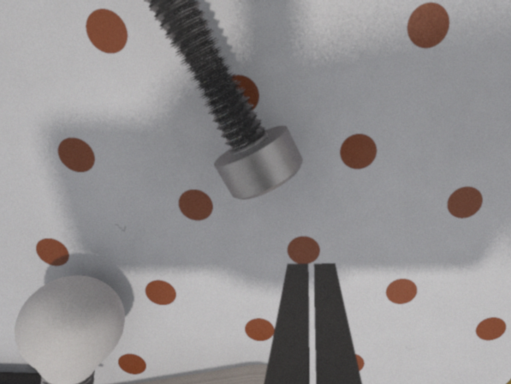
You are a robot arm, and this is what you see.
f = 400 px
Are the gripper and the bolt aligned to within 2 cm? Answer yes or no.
no
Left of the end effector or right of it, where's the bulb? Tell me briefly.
left
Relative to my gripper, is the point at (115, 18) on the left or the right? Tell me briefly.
It's left for the point at (115, 18).
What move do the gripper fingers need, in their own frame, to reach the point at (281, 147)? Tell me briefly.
The move is 0.8 cm left, 3.8 cm up and 0.7 cm forward.
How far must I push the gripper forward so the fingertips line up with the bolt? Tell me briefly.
1.1 cm ahead.
